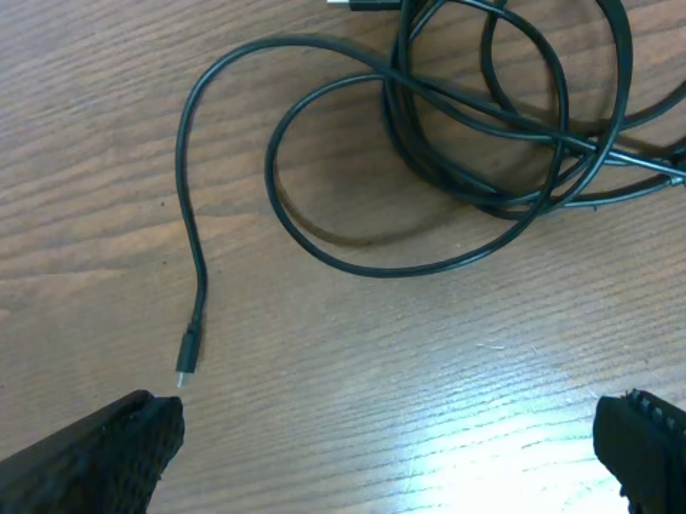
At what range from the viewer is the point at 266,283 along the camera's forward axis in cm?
25.6

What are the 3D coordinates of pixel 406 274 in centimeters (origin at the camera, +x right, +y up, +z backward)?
(3.3, -0.9, -23.4)

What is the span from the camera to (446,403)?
22.9 cm

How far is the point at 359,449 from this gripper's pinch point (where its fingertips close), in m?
0.16

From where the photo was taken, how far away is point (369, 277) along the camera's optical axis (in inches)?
9.51

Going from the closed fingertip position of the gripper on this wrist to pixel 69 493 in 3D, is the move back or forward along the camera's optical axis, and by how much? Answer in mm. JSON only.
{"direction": "back", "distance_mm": 22}

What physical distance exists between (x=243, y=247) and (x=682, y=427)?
0.22 metres

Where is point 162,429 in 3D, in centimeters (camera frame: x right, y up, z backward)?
(-3.6, -3.5, -9.8)

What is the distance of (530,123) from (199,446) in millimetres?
243

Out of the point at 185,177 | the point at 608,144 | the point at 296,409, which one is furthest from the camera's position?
the point at 185,177

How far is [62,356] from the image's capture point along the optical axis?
28.4cm

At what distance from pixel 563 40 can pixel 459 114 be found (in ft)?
0.21

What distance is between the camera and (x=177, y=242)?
0.27 metres

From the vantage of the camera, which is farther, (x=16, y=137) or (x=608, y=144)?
(x=16, y=137)

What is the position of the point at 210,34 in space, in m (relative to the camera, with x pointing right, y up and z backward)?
(-0.074, 0.126, -0.271)

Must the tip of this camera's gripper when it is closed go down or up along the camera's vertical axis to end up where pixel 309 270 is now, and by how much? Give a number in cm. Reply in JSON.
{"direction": "up", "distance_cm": 2.6}

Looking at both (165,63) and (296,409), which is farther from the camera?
(165,63)

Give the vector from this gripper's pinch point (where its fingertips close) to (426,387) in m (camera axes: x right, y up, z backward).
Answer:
(0.034, -0.032, -0.137)

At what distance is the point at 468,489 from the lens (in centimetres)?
22.4

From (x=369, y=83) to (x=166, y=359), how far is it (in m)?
0.19

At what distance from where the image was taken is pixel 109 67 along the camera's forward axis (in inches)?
11.23

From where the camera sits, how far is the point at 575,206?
0.22m

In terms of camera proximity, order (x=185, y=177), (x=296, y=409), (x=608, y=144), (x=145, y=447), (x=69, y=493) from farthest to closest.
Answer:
1. (x=185, y=177)
2. (x=296, y=409)
3. (x=608, y=144)
4. (x=145, y=447)
5. (x=69, y=493)

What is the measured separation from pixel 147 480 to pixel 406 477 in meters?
0.17

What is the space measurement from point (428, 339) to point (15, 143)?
0.27 metres

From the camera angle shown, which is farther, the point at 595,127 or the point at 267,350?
the point at 267,350

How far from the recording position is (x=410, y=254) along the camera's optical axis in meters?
0.24
